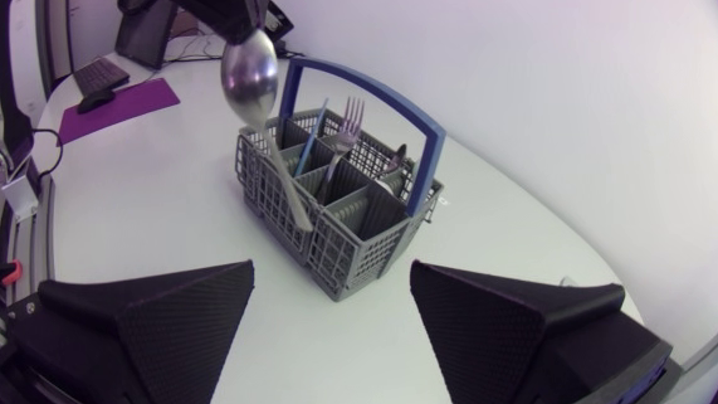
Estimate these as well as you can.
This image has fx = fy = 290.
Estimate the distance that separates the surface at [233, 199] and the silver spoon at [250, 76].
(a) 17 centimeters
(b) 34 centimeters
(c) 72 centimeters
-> (b) 34 centimeters
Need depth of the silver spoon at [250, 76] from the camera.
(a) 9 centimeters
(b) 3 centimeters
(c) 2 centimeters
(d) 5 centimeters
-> (a) 9 centimeters
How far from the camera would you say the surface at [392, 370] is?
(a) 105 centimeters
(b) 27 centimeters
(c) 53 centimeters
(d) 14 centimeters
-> (b) 27 centimeters
